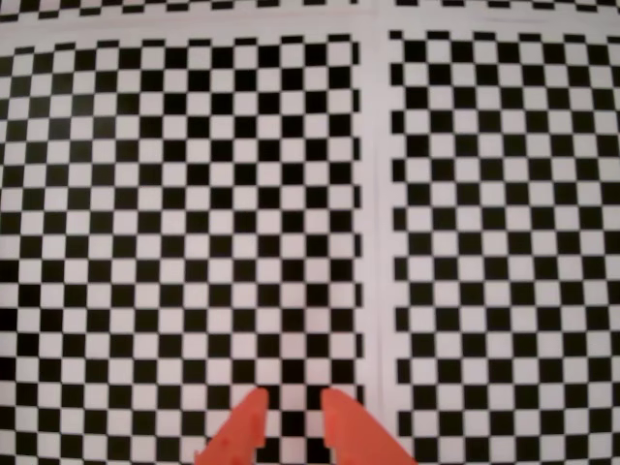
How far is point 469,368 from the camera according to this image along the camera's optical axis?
100 millimetres

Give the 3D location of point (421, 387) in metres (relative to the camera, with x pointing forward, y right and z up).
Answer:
(0.100, 0.034, -0.044)

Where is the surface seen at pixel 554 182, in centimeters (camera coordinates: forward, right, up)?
(10.2, 7.5, 1.7)

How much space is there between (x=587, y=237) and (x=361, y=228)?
6.8cm

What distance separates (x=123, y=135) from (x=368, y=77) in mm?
76

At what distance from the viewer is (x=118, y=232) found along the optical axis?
101mm

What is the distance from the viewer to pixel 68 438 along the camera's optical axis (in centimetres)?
9.9

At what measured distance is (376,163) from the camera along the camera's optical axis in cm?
10.2

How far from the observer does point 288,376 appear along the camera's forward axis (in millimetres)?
100

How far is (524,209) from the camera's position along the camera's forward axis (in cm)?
10.2

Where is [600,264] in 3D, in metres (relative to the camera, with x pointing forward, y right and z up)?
(0.101, 0.088, -0.008)

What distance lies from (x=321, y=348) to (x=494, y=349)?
5.1cm

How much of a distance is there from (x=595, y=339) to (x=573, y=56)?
8.8 cm

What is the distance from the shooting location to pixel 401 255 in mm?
102

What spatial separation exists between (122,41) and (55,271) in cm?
7.3

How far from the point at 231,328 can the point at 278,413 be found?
2.8 centimetres

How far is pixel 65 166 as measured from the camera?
0.101m

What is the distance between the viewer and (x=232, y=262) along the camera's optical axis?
0.332 feet
